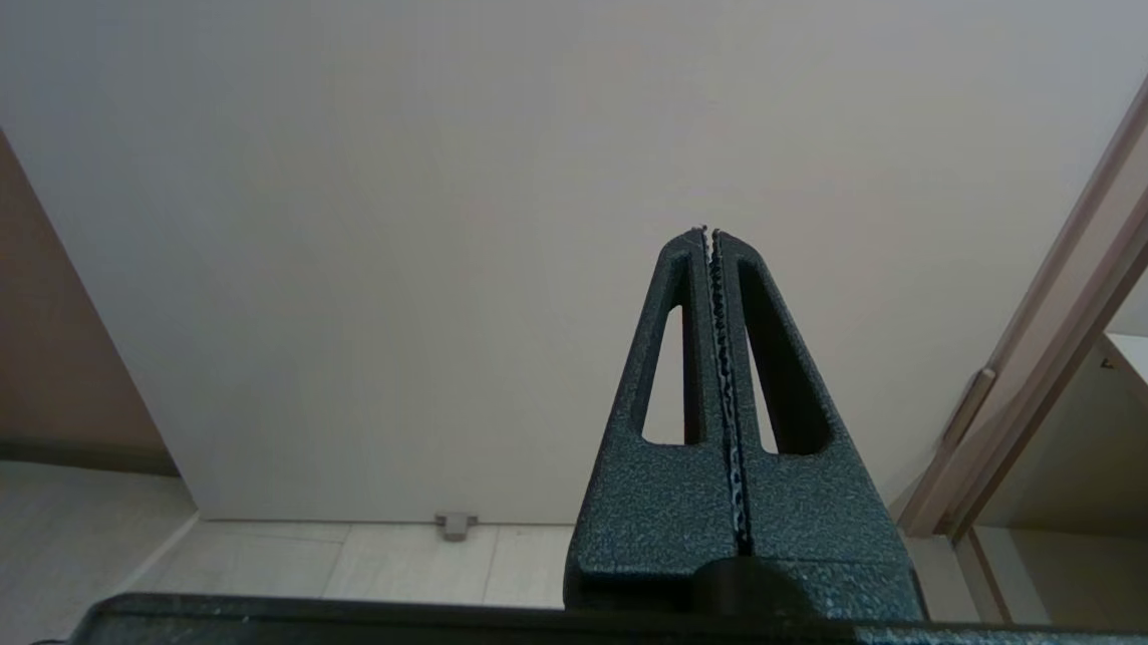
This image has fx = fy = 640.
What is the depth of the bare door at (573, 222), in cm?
58.4
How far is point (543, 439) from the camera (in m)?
0.772
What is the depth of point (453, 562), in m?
0.828
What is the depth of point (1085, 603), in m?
0.777
